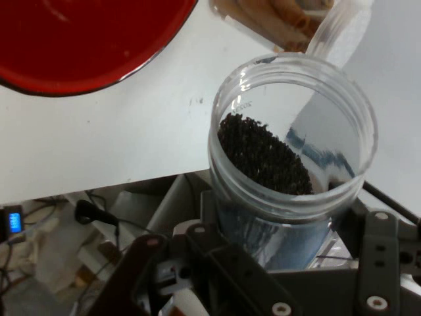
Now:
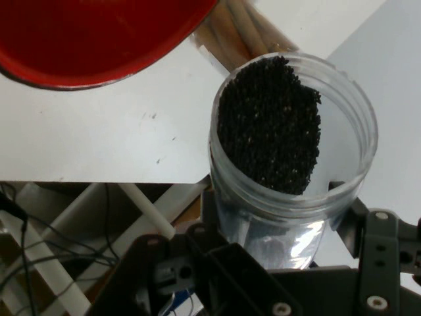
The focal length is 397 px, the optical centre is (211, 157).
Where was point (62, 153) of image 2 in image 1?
[120, 155]
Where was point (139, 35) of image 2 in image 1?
[145, 21]
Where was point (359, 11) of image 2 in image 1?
out of view
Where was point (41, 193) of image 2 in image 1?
[134, 198]
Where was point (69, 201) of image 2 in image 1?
[160, 201]
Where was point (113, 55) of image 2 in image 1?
[124, 48]
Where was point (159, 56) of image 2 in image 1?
[170, 37]
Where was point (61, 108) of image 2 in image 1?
[105, 113]
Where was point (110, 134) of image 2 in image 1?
[162, 128]
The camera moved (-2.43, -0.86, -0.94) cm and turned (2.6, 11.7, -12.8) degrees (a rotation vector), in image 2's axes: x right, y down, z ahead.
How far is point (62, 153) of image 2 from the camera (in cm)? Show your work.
Same point in image 1: (120, 155)
Lens distortion: small
With the camera's turn undone = (120, 155) rotated by (-2.6, -11.7, 12.8) degrees = (31, 142)
Shift in x = 31 - 62 = -31 px
Pixels from centre = 31 - 211 = -180 px
Depth = (focal length * move right - pixels from centre * move ahead) / shift = (397 * (-2.43) - (-180) * (-0.94)) / (-31) = (-964.71 - 169.2) / (-31) = -1133.91 / (-31) = 36.6 cm
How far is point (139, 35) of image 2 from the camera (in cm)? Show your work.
Same point in image 1: (145, 21)
Lens distortion: small
With the camera's turn undone = (145, 21) rotated by (-2.6, -11.7, 12.8) degrees = (92, 14)
Shift in x = 92 - 139 = -47 px
Pixels from centre = 92 - 211 = -119 px
Depth = (focal length * move right - pixels from centre * move ahead) / shift = (397 * (-2.43) - (-119) * (-0.94)) / (-47) = (-964.71 - 111.86) / (-47) = -1076.57 / (-47) = 22.9 cm
